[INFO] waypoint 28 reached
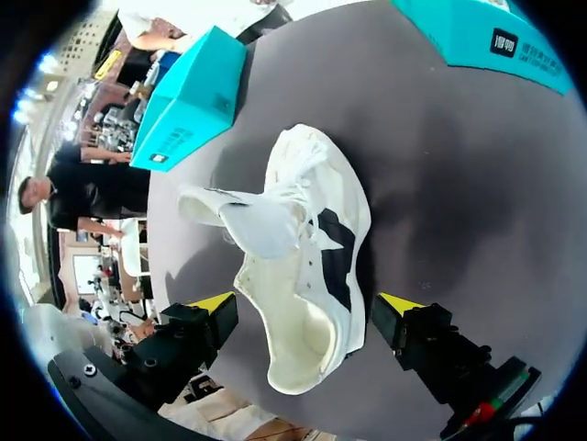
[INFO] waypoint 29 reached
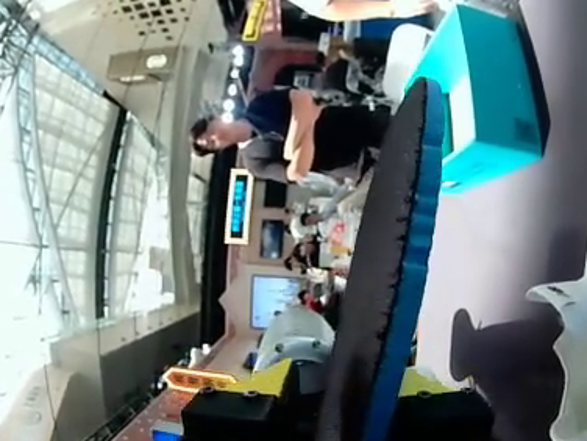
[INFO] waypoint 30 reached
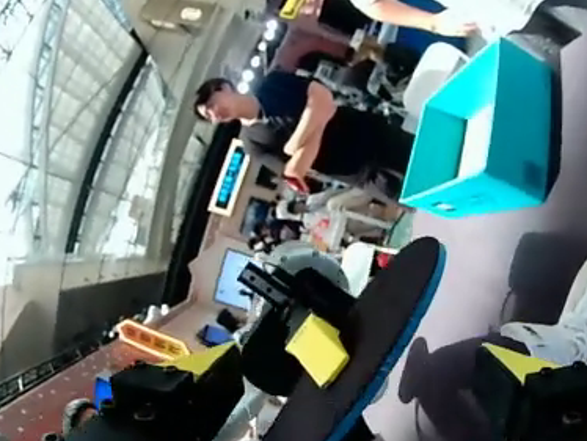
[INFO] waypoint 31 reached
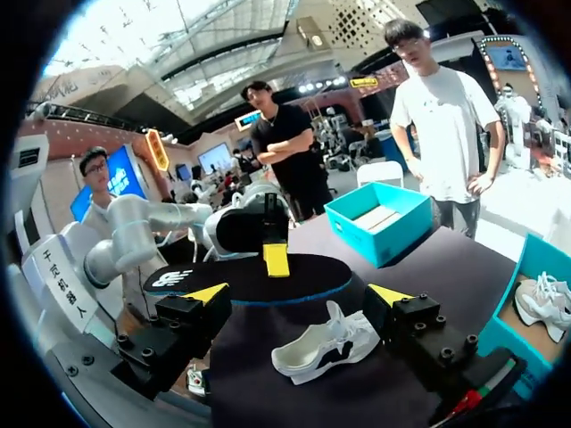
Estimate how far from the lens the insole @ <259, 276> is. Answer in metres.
0.185 meters

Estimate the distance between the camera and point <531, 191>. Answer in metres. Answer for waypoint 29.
0.454 meters

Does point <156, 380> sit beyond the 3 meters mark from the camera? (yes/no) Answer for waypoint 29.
yes

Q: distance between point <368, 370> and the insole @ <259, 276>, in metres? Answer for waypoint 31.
0.363 meters

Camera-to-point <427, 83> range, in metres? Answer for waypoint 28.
0.171 meters

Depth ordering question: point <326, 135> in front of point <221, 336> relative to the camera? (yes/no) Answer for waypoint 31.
no

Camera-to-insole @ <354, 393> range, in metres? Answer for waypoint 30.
0.119 meters

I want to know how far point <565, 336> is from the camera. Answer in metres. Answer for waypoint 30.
0.226 meters

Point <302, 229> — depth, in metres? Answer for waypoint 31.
1.045 meters

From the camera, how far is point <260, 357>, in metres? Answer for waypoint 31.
0.425 meters

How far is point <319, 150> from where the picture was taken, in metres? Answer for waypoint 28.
0.176 meters

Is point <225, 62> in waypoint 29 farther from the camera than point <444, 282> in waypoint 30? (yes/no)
yes

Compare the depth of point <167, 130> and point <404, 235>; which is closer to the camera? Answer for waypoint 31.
point <404, 235>

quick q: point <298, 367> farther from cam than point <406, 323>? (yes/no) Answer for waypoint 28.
yes

